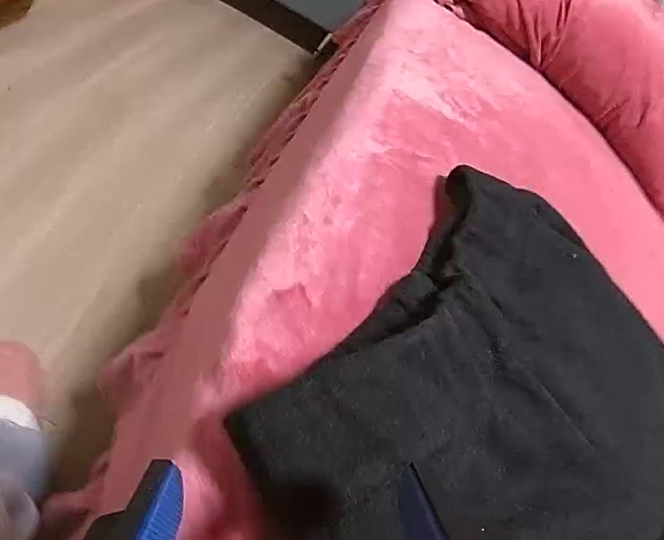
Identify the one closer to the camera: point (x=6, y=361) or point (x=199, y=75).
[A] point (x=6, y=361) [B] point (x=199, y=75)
A
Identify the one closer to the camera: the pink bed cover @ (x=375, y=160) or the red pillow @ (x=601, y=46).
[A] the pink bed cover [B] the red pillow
A
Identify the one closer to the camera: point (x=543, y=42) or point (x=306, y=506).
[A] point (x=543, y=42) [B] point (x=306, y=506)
B
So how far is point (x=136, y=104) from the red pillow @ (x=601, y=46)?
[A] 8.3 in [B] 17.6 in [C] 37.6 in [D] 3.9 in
C
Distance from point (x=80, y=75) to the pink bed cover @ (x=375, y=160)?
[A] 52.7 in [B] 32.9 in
B
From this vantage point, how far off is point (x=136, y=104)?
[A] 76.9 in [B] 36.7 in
B
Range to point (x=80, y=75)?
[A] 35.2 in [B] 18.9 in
A
